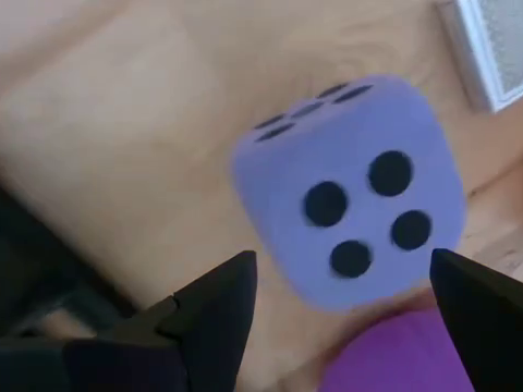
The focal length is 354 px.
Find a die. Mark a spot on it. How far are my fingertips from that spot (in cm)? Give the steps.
Where the fingertips would meet: pixel (341, 261), depth ≈ 11.0 cm
Die: pixel (351, 191), depth ≈ 12.0 cm
Forward = object depth − fingertip depth = 12.0 − 11.0 = 1.0 cm
Right of the fingertips ≈ 0.4 cm
Down from the fingertips ≈ -2.2 cm
Distance = √(forward² + right² + down²) = √(1.0² + 0.4² + (-2.2)²) = 2.4 cm
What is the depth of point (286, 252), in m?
0.13
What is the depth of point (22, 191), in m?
0.18
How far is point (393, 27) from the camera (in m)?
0.18
